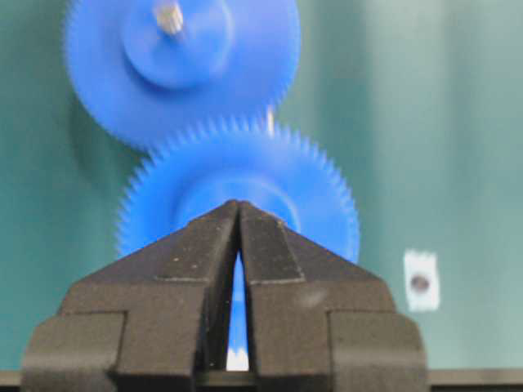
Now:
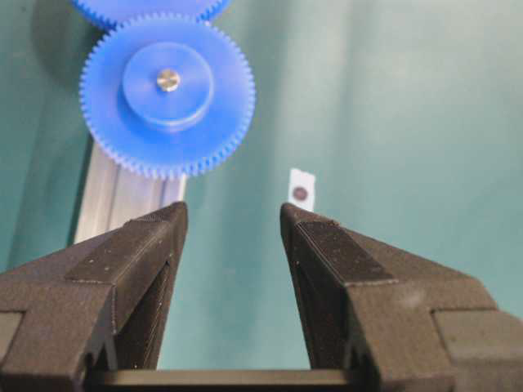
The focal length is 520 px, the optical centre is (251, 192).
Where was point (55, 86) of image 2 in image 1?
[102, 193]
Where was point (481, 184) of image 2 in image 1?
out of view
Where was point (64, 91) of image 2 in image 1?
[114, 196]
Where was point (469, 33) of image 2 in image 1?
out of view
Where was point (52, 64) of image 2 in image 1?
[93, 163]
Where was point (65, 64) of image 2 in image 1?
[108, 160]
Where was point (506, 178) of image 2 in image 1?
out of view
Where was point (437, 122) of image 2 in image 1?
out of view
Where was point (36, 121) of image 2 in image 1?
[91, 244]
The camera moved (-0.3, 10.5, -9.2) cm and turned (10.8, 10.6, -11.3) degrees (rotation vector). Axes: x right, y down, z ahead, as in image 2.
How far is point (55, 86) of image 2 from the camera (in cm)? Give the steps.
Same point in image 1: (102, 193)
Lens distortion: small
Without the rotation = (102, 193) rotated by (-10.8, -10.6, 11.3) degrees = (-19, 253)
Parallax in y = 253 - 86 = 167 px
Pixels from centre = 253 - 192 = 61 px
Depth = (focal length · move down - pixels from centre · move ahead) / parallax = (520 · 10.5 - 61 · (-9.2)) / 167 = (5460 - (-561.2)) / 167 = 6021.2 / 167 = 36.1 cm
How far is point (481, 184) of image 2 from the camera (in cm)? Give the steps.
Same point in image 1: out of view, so can't triangulate
Estimated depth ≈ 38.2 cm
